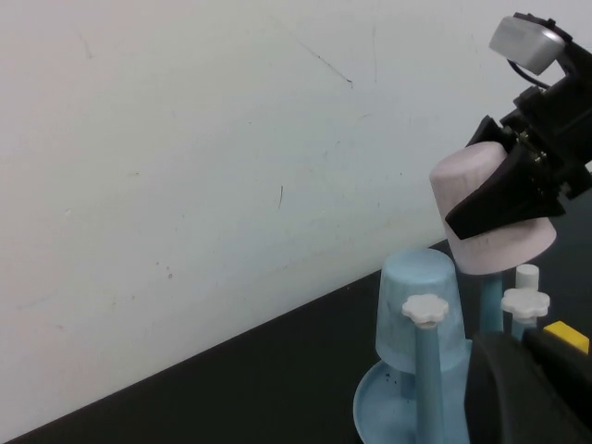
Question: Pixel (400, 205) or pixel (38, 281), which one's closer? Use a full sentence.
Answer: Of pixel (38, 281) and pixel (400, 205), the lower depth value goes to pixel (38, 281).

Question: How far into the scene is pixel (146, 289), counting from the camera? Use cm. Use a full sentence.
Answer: The distance from the camera to pixel (146, 289) comes out to 61.0 cm.

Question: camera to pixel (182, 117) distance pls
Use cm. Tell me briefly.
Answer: The distance from the camera to pixel (182, 117) is 57.1 cm.

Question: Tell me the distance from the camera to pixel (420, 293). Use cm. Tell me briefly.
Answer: Along the camera's viewing axis, pixel (420, 293) is 45.1 cm out.

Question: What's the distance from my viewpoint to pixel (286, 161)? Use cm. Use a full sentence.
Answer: The estimated depth of pixel (286, 161) from the camera is 66.4 cm.

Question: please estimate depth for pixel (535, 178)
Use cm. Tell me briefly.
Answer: The range from the camera to pixel (535, 178) is 36.3 cm.

